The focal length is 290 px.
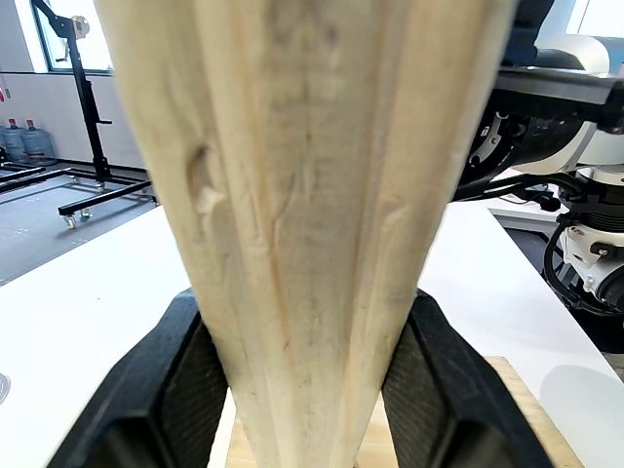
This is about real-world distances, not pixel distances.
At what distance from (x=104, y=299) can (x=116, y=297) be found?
12 mm

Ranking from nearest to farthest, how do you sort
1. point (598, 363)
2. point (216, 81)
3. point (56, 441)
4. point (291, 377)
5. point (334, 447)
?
point (216, 81) < point (291, 377) < point (334, 447) < point (56, 441) < point (598, 363)

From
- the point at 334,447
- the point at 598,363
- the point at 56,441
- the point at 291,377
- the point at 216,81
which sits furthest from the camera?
the point at 598,363

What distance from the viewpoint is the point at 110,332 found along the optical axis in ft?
1.03

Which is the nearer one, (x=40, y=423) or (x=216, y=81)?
(x=216, y=81)

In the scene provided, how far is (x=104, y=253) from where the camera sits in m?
0.45

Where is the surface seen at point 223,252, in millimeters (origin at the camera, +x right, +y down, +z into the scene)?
(-16, -1, 53)

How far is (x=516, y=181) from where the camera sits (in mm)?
188

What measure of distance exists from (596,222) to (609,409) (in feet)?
0.58

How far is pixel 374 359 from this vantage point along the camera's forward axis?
6.7 cm

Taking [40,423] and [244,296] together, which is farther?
[40,423]

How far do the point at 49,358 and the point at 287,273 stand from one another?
1.142ft

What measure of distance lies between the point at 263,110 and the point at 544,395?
1.178 feet

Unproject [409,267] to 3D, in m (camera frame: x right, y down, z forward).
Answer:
(0.018, 0.002, 0.055)

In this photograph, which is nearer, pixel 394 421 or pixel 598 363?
pixel 394 421

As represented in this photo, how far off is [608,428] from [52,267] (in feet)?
2.12

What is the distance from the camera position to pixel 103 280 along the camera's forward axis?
392mm

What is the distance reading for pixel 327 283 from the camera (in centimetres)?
5.5

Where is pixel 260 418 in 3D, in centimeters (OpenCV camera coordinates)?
(-1.4, 4.5, 8.1)

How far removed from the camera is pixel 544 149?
0.16 meters

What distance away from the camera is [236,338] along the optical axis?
64 mm

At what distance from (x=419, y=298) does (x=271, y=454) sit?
0.264 feet

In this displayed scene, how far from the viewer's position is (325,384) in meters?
0.07
